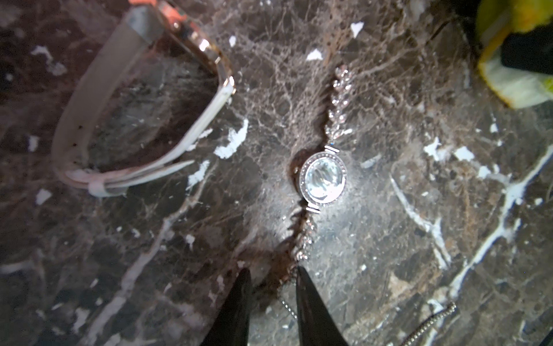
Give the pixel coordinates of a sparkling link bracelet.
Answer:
(336, 98)

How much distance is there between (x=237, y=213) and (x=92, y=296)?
7.0 cm

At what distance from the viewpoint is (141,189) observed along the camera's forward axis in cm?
8.6

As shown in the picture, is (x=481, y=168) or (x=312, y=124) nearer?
(x=312, y=124)

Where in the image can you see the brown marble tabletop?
(419,240)

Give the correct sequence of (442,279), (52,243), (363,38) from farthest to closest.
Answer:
(442,279)
(363,38)
(52,243)

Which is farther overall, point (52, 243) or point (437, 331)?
point (437, 331)

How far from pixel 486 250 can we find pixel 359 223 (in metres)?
0.10

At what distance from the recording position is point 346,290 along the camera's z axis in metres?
0.11

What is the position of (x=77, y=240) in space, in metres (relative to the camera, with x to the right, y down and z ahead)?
(-0.083, 0.029, 0.083)

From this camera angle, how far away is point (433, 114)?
0.12m

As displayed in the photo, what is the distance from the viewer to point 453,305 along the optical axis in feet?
0.41

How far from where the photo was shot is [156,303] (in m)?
0.09

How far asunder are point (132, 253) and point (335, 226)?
100mm

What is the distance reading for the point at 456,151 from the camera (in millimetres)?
121

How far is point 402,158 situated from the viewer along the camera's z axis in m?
0.11

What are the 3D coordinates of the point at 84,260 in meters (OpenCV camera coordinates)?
(-0.081, 0.037, 0.084)

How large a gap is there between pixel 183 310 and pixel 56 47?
4.68 inches

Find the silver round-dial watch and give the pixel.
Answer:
(323, 180)

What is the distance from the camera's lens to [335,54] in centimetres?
10.1
